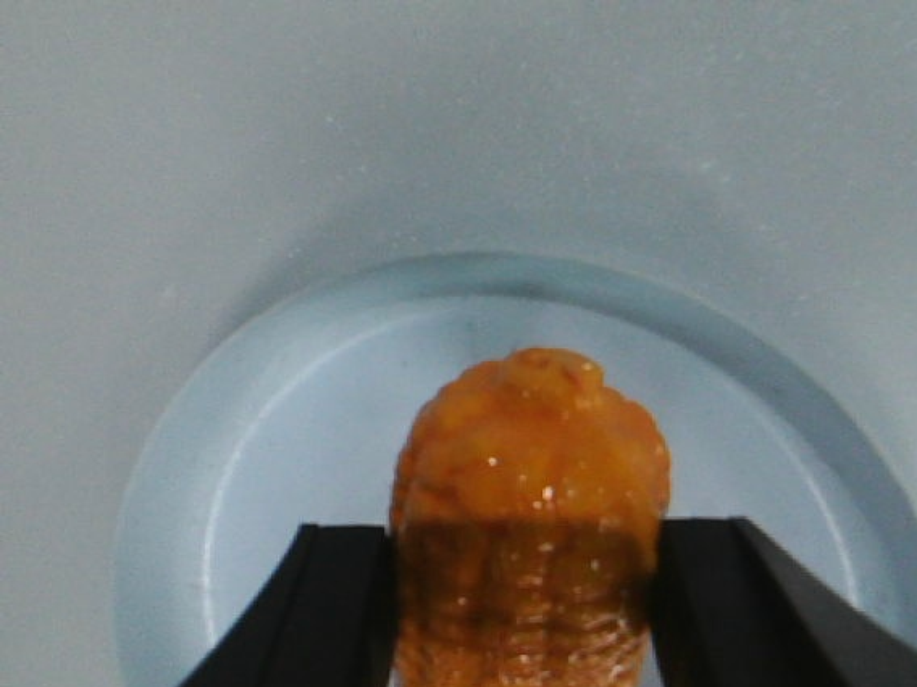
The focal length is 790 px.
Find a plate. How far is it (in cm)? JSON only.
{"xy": [284, 431], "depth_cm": 19.2}
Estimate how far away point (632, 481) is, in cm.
10.7
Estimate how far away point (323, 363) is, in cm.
18.6
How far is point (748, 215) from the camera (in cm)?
16.4
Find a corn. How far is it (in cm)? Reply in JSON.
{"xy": [528, 503], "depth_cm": 10.1}
